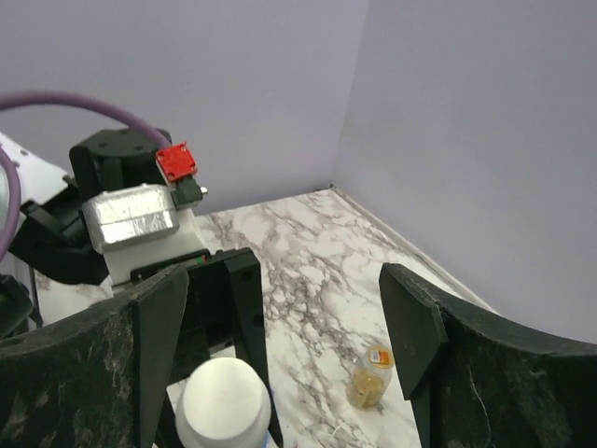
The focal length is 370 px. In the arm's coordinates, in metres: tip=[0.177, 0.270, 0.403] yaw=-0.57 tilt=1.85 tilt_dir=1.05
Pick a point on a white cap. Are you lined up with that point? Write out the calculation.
White cap: at (222, 410)
Spot straight below the gripper: (262, 374)
Gap right in the image: about -0.018 m
Gap up in the image: about -0.019 m
Image right, in the arm's axes = (cos(yaw), sin(yaw)) = (cos(-0.57), sin(-0.57)) = (0.842, -0.540)
Image up, in the arm's axes = (-sin(yaw), cos(yaw)) = (0.540, 0.842)
Move = gap right * image right + gap up * image up = -0.018 * (0.842, -0.540) + (-0.019) * (0.540, 0.842) = (-0.025, -0.006) m
New position = tip + move = (0.177, 0.270) + (-0.025, -0.006) = (0.152, 0.264) m
Distance to move = sqrt((-0.025)^2 + (-0.006)^2) = 0.026 m
Lined up (within 0.02 m)? 0.026 >= 0.02, so no
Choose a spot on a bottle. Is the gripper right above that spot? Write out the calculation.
Bottle: at (371, 373)
Spot straight below the gripper: (262, 374)
Gap right in the image: about 0.158 m
Gap up in the image: about 0.172 m
Image right, in the arm's axes = (cos(yaw), sin(yaw)) = (cos(-0.57), sin(-0.57)) = (0.842, -0.540)
Image up, in the arm's axes = (-sin(yaw), cos(yaw)) = (0.540, 0.842)
Move = gap right * image right + gap up * image up = 0.158 * (0.842, -0.540) + 0.172 * (0.540, 0.842) = (0.226, 0.060) m
New position = tip + move = (0.177, 0.270) + (0.226, 0.060) = (0.403, 0.330) m
Distance to move = sqrt(0.226^2 + 0.060^2) = 0.234 m
Lined up (within 0.02 m)? 0.234 >= 0.02, so no
